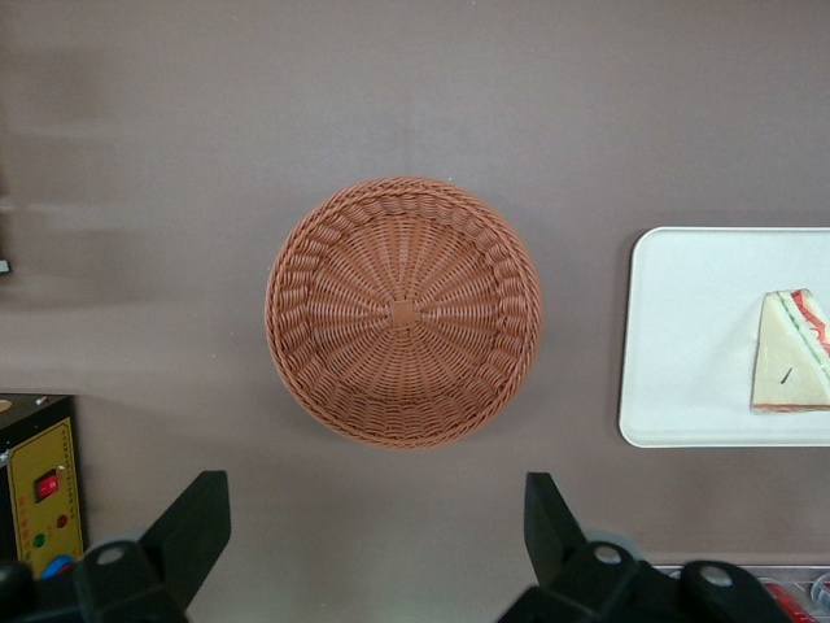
Query: How long is a straight line from the fingertips to the round reddish-brown wicker basket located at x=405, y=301? (Unit: centimeters) Roughly is fine. Digits only.
Result: 41
